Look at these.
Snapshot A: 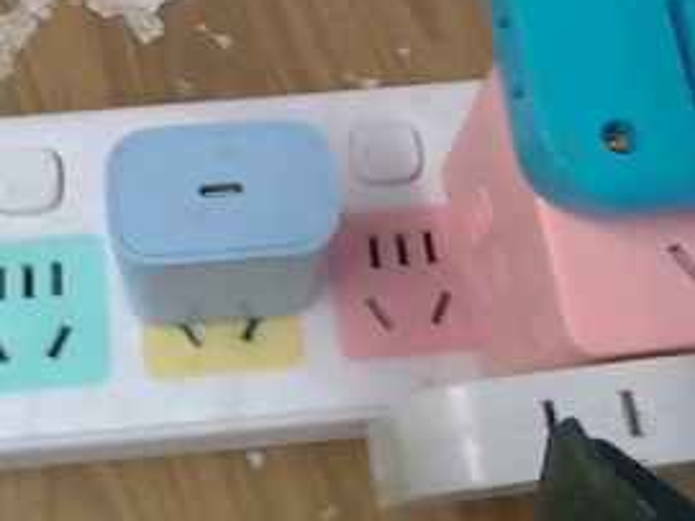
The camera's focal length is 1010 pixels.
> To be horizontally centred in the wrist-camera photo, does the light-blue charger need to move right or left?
right
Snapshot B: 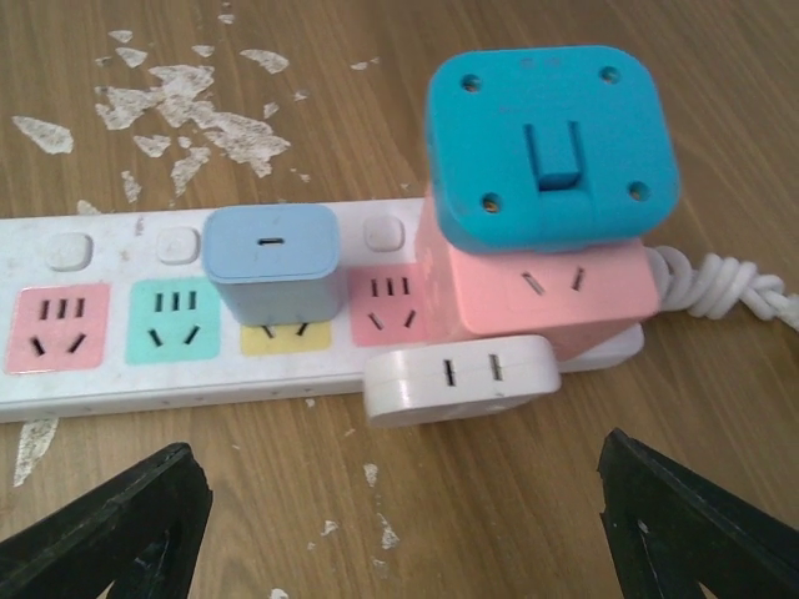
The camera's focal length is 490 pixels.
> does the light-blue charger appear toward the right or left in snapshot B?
right
